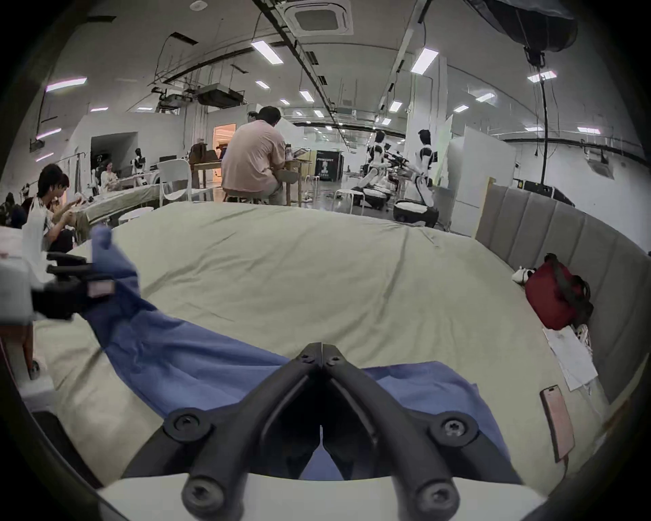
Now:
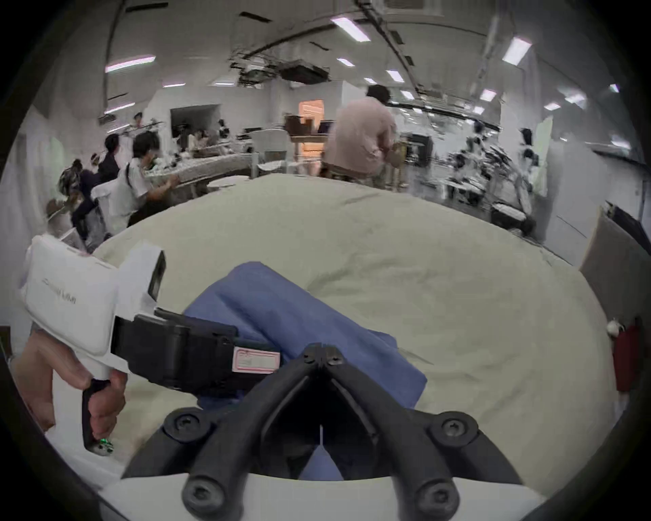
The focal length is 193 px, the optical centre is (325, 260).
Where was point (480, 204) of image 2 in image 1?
[385, 206]
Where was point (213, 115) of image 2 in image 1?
[131, 143]
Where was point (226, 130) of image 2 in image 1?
[141, 160]
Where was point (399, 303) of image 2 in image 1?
[223, 282]
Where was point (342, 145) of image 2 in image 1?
[234, 167]
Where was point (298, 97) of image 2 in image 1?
[213, 122]
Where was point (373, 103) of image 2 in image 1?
[262, 125]
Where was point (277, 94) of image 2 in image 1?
[192, 120]
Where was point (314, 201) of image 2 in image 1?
[194, 222]
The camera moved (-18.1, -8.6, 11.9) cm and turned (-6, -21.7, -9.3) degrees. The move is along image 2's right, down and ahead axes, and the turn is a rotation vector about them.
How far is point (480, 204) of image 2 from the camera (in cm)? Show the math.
Match in image 1: (385, 206)
Lens distortion: too large to triangulate
Depth by eye ≈ 260.4 cm
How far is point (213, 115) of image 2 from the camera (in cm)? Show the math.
Match in image 1: (131, 143)
Lens distortion: too large to triangulate
Depth by eye ≈ 443.8 cm
